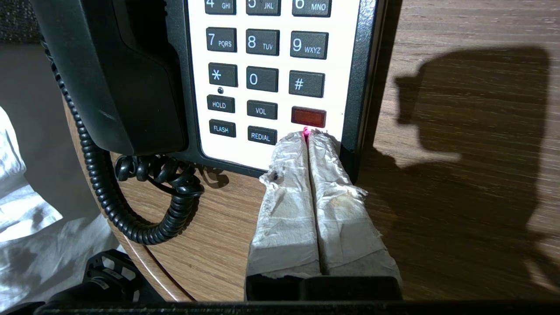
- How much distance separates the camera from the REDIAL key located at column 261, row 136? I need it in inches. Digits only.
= 5.4
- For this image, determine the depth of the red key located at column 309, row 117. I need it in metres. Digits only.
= 0.124
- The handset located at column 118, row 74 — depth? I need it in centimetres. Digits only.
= 12.0
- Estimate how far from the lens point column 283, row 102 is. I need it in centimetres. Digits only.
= 12.6
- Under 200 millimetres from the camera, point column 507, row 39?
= yes
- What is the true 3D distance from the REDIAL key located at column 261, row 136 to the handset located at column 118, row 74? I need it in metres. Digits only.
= 0.068
